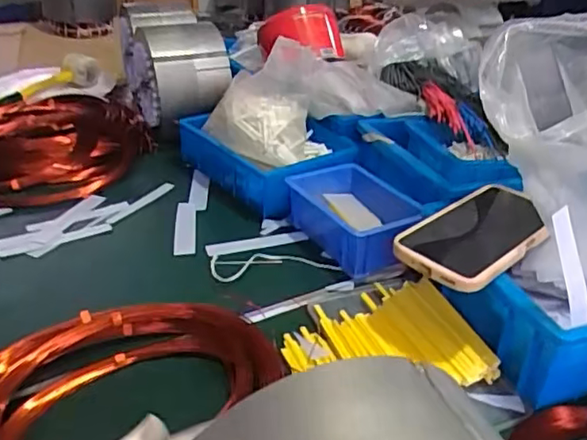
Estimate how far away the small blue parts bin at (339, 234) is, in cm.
64.5
